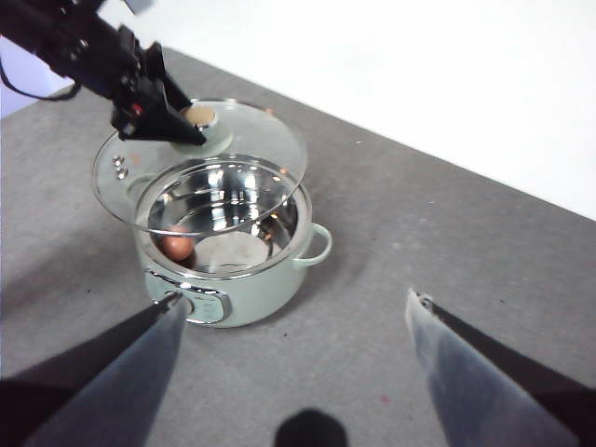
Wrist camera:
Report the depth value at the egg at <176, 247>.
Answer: 58.3 cm
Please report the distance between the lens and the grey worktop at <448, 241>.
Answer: 72.7 cm
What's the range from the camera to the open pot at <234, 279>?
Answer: 49.5 cm
